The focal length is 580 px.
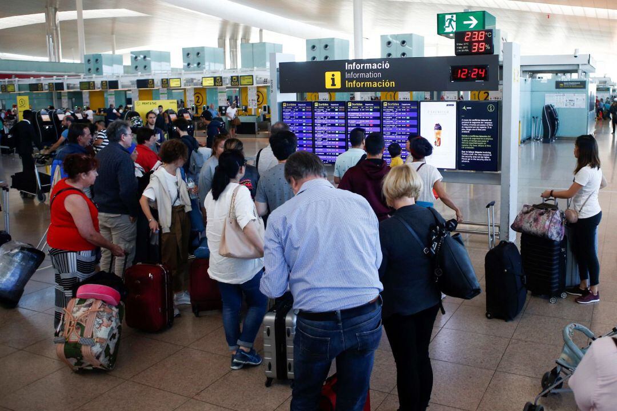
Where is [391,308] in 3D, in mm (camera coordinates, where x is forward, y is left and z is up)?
(3041, -431, -538)

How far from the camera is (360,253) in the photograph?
260cm

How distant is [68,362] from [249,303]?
135 centimetres

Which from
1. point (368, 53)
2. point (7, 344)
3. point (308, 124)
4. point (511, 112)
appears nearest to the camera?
point (7, 344)

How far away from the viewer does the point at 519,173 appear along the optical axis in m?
14.0

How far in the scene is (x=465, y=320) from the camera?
16.4ft

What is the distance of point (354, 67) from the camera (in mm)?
7762

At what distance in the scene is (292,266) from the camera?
105 inches

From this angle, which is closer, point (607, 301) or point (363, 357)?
point (363, 357)

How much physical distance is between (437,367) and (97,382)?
2.39 meters

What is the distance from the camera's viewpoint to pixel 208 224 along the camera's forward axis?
412cm

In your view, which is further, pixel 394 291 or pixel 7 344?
pixel 7 344

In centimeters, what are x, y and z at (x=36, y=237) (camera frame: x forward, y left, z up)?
(837, 391, -46)

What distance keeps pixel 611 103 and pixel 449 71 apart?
40.4 m

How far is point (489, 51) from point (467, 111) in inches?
30.5

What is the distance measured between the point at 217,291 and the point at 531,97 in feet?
72.9

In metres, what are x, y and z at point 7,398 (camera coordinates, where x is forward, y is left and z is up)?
(3.88, 2.00, -1.28)

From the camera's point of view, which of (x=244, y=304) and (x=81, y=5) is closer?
(x=244, y=304)

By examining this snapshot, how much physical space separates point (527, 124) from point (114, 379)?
21796 millimetres

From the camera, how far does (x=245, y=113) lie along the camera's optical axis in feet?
84.8

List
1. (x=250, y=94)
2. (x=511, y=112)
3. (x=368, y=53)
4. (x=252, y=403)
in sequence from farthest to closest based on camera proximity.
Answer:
(x=368, y=53) → (x=250, y=94) → (x=511, y=112) → (x=252, y=403)

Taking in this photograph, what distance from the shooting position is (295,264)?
2.64 metres

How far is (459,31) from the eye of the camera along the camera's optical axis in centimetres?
692
